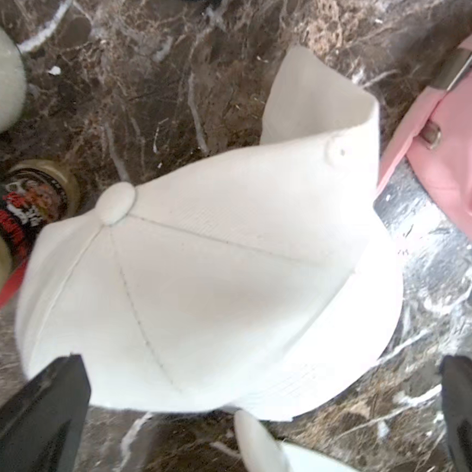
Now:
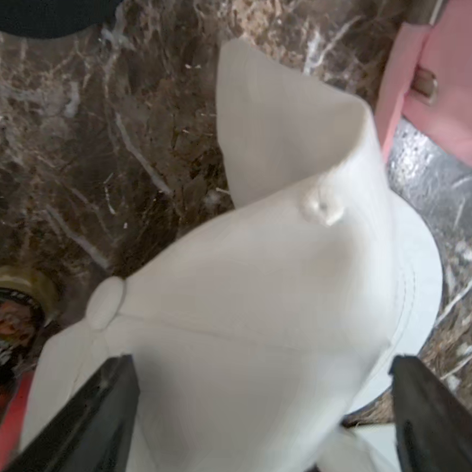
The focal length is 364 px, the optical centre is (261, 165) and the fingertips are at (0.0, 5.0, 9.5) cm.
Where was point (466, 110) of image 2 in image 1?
[456, 156]
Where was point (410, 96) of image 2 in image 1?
[417, 140]
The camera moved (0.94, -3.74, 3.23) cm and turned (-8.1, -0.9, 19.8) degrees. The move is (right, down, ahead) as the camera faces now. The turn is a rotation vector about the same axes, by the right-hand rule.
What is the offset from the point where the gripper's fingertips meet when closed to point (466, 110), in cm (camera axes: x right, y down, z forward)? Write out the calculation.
In image 1: (456, 156)
Lens distortion: small
Corrected for the turn = (456, 156) rotated by (8.1, 0.9, -19.8) degrees = (445, 35)
Shift in y = 35 - 110 = -75 px
Pixels from centre = 35 - 165 = -130 px
Depth = (focal length × move down - pixels from centre × move ahead) / shift = (364 × (-3.74) - (-130) × 3.23) / (-75) = (-1361.36 - (-419.9)) / (-75) = -941.46 / (-75) = 12.6 cm
Right of the camera = (x - centre x) × depth / focal length = (466 - 261) × 12.6 / 364 = 7.1 cm
Down from the camera = (y - centre y) × depth / focal length = (110 - 165) × 12.6 / 364 = -1.9 cm
From the fingertips = (right, down, depth) - fingertips = (7.1, -1.9, 12.6) - (0.0, 5.0, 9.5) = (7.1, -6.9, 3.1) cm
Would the fingertips close on that exact spot? no
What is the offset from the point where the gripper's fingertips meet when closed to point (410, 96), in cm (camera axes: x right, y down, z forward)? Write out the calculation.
In image 1: (417, 140)
Lens distortion: small
Corrected for the turn = (417, 140) rotated by (8.1, 0.9, -19.8) degrees = (401, 33)
Shift in y = 33 - 96 = -63 px
Pixels from centre = 33 - 165 = -132 px
Depth = (focal length × move down - pixels from centre × move ahead) / shift = (364 × (-3.74) - (-132) × 3.23) / (-63) = (-1361.36 - (-426.36)) / (-63) = -935 / (-63) = 14.8 cm
Right of the camera ≈ 6.1 cm
Down from the camera ≈ -2.6 cm
From the fingertips = (right, down, depth) - fingertips = (6.1, -2.6, 14.8) - (0.0, 5.0, 9.5) = (6.1, -7.6, 5.3) cm
Would the fingertips close on that exact spot? no
